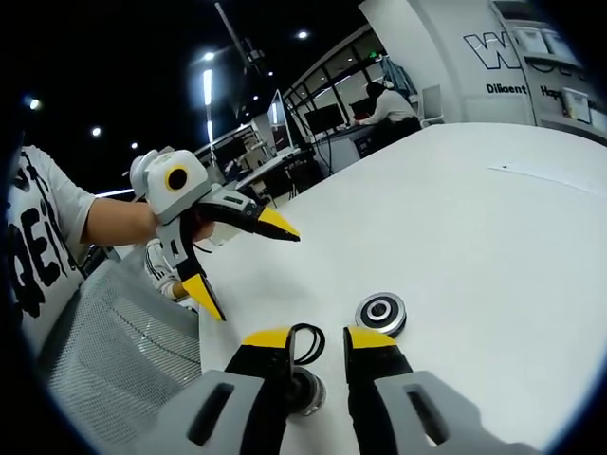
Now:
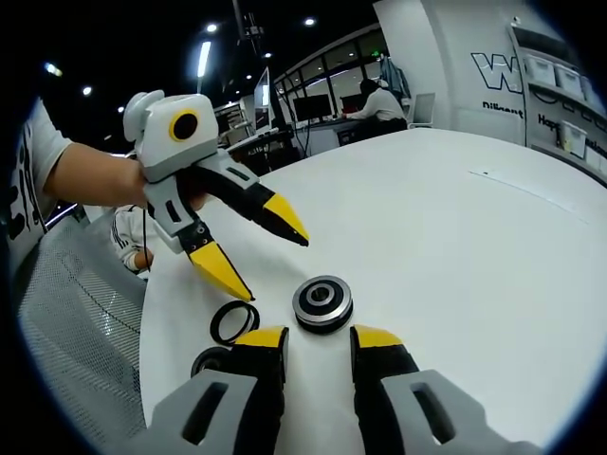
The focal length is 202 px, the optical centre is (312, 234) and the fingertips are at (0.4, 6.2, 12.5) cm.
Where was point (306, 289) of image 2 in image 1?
[367, 305]
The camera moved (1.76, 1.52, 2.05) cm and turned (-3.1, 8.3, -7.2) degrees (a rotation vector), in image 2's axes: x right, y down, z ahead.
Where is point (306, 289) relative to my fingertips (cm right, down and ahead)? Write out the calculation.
Same point in image 1: (367, 305)
Lens distortion: too large to triangulate
Depth ≈ 14.2 cm
Right of the camera = (x - centre x) * depth / focal length = (306 - 312) * 14.2 / 202 = -0.4 cm
Down from the camera = (y - centre y) * depth / focal length = (289 - 234) * 14.2 / 202 = 3.9 cm
From the fingertips = (right, down, depth) - fingertips = (-0.4, 3.9, 14.2) - (0.4, 6.2, 12.5) = (-0.8, -2.3, 1.7) cm
Between the fingers? no
